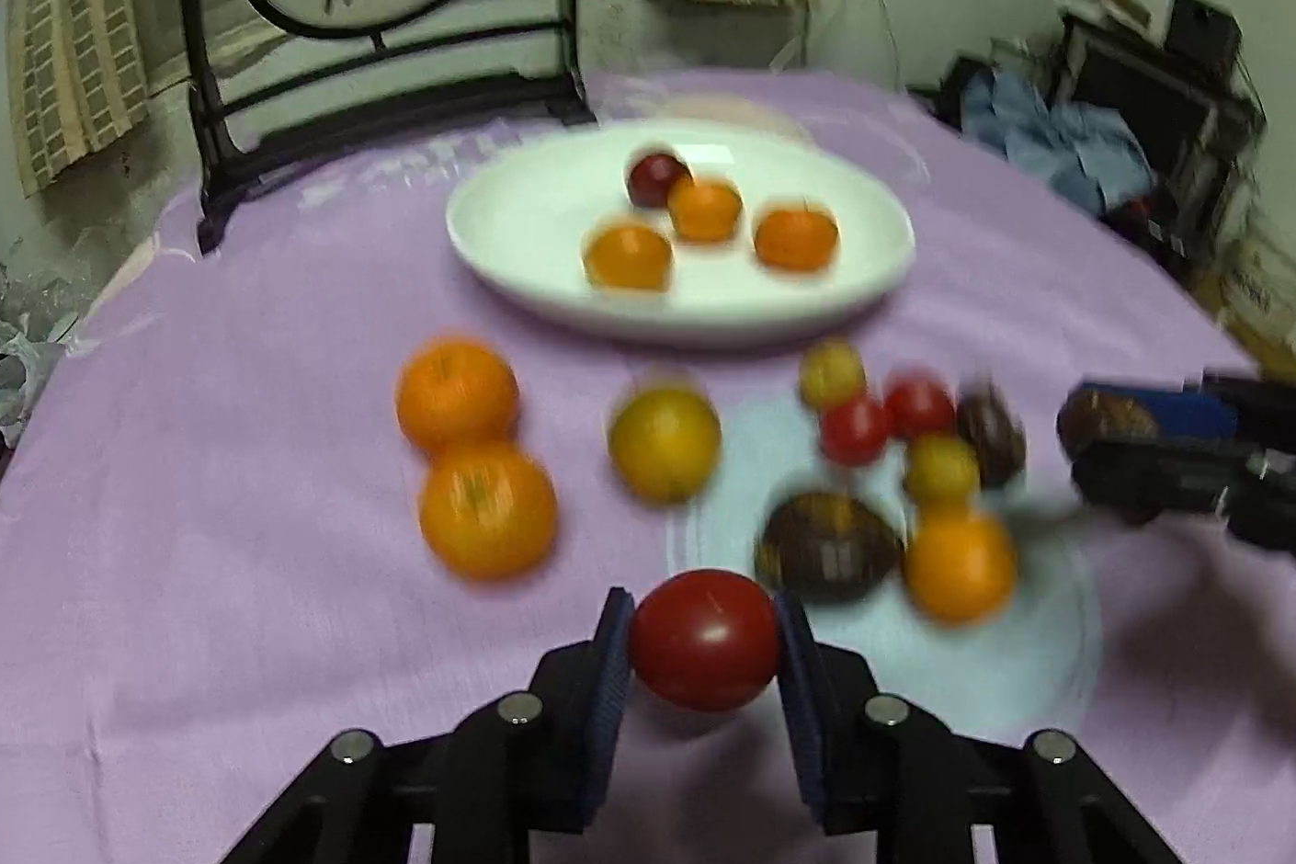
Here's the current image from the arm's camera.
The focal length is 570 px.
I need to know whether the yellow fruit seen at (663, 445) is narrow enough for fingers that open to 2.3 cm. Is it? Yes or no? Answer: no
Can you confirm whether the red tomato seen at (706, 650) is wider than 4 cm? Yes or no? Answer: no
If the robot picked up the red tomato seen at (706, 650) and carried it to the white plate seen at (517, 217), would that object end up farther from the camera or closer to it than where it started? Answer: farther
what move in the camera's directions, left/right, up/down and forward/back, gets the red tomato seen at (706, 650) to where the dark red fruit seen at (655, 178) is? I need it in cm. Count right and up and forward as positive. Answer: -2.7, +19.7, +19.8
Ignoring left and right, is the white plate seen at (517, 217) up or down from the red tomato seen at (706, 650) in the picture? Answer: up
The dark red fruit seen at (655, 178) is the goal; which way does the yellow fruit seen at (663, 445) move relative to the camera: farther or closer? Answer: farther
